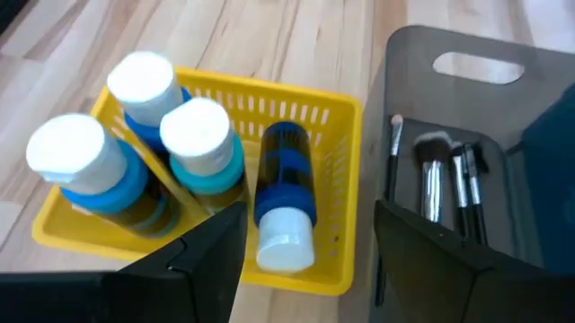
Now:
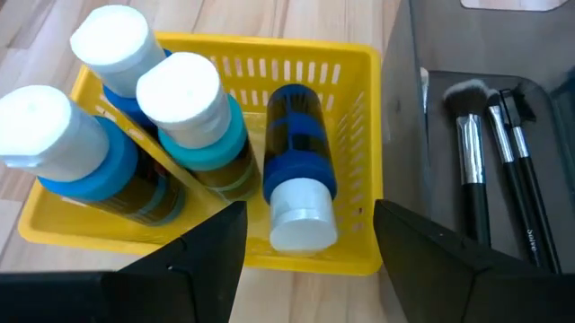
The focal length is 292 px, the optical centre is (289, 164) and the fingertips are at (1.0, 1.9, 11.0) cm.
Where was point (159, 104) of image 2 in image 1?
[179, 140]
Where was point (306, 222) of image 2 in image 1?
[288, 246]
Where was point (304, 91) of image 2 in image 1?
[295, 129]
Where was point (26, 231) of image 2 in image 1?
[39, 234]
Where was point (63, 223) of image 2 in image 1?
[69, 230]
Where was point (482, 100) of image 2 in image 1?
[446, 150]
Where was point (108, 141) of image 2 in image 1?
[126, 163]
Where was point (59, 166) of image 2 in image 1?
[85, 182]
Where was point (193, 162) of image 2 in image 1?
[197, 187]
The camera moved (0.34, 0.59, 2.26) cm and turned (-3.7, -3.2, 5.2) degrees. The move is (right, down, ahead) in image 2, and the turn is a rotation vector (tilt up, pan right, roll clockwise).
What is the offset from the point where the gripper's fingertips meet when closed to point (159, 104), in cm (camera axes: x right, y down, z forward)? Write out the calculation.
Match in image 1: (179, 140)
Lens distortion: small
Corrected for the turn = (179, 140) rotated by (3.7, 3.2, -5.2) degrees = (194, 131)
Disparity in x = 194 - 159 = 35 px
Pixels from centre = 194 - 289 = -95 px
Depth = (focal length * move right - pixels from centre * move ahead) / disparity = (292 * 0.34 - (-95) * 2.26) / 35 = (99.28 - (-214.7)) / 35 = 313.98 / 35 = 9.0 cm
Right of the camera = (x - centre x) * depth / focal length = (159 - 289) * 9.0 / 292 = -4.0 cm
Down from the camera = (y - centre y) * depth / focal length = (104 - 164) * 9.0 / 292 = -1.8 cm
From the fingertips = (right, down, depth) - fingertips = (-4.0, -1.8, 9.0) - (1.0, 1.9, 11.0) = (-5.0, -3.7, -2.0) cm
Between the fingers? no
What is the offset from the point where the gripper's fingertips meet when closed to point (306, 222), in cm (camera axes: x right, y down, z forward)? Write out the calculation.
Match in image 1: (288, 246)
Lens distortion: small
Corrected for the turn = (288, 246) rotated by (3.7, 3.2, -5.2) degrees = (311, 225)
Disparity in x = 311 - 306 = 5 px, too small to triangulate
Depth: about 10.7 cm
Right of the camera = (x - centre x) * depth / focal length = (306 - 289) * 10.7 / 292 = 0.6 cm
Down from the camera = (y - centre y) * depth / focal length = (222 - 164) * 10.7 / 292 = 2.1 cm
From the fingertips = (right, down, depth) - fingertips = (0.6, 2.1, 10.7) - (1.0, 1.9, 11.0) = (-0.4, 0.2, -0.3) cm
Between the fingers? yes
